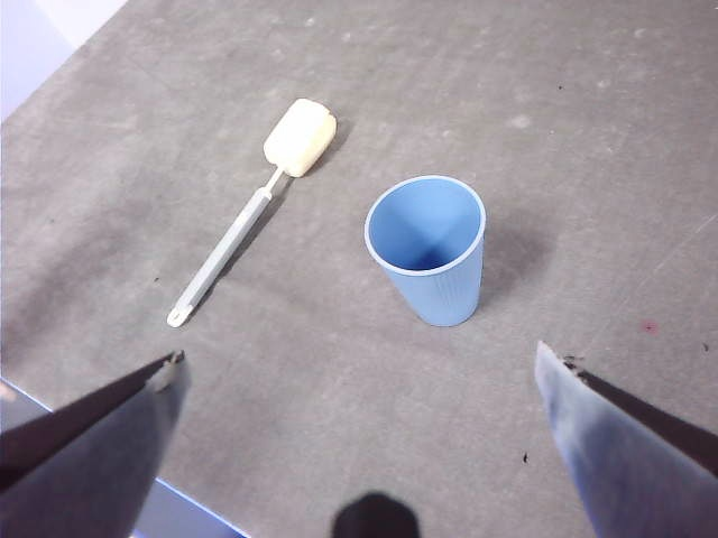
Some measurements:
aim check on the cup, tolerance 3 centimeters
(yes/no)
No
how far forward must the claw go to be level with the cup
27.1 centimeters
